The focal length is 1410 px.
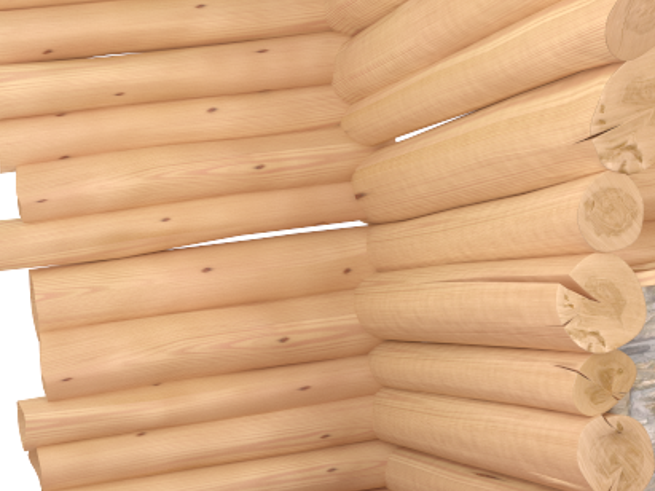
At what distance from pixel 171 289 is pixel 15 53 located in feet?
5.96

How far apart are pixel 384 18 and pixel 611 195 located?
2550mm

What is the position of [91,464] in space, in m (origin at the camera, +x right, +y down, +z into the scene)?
(-1.52, 1.41, 8.98)

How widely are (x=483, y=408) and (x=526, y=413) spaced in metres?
0.60

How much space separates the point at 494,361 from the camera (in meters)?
7.50

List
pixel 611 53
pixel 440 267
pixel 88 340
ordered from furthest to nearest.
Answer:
pixel 88 340 → pixel 440 267 → pixel 611 53

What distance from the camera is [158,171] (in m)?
9.12

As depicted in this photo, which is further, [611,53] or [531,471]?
[531,471]

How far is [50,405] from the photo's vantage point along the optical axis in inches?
352

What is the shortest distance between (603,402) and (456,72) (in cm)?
196

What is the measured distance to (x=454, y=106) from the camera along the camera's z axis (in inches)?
306

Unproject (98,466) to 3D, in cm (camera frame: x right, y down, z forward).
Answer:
(-148, 143, 900)

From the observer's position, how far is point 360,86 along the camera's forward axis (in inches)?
357

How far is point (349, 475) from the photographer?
371 inches

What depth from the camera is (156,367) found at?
9.07 m

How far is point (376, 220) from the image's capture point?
9602 mm

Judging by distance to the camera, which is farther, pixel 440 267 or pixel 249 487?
pixel 249 487

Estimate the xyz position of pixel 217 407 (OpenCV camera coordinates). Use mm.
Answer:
(-721, 1060, 9208)

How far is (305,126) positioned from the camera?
9.51m

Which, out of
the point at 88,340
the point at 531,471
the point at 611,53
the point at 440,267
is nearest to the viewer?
the point at 611,53

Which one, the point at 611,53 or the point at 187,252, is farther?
the point at 187,252

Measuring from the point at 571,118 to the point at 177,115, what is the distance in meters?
3.47

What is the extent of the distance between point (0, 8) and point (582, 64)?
4236mm
